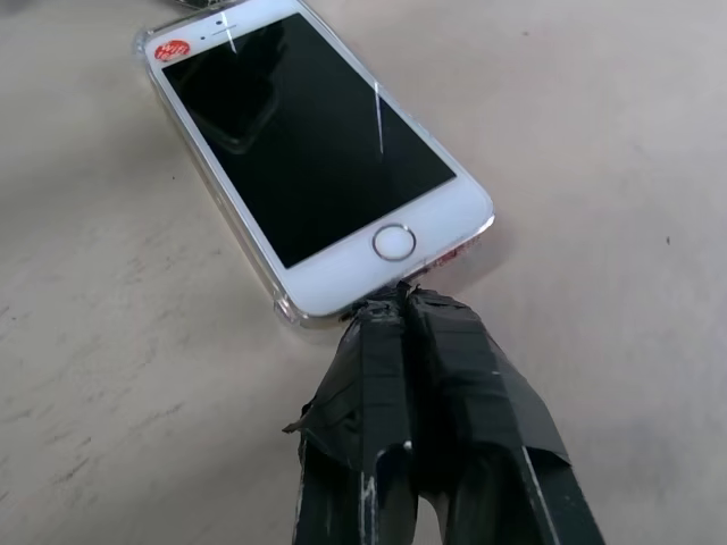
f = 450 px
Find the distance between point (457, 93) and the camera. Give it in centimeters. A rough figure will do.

~14 cm

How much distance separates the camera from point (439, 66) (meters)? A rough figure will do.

~0.15 m

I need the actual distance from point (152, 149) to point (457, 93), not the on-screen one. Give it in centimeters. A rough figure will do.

~10 cm

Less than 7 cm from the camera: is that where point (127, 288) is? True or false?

false

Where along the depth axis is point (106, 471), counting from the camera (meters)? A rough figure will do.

~0.10 m

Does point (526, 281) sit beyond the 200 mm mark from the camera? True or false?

false

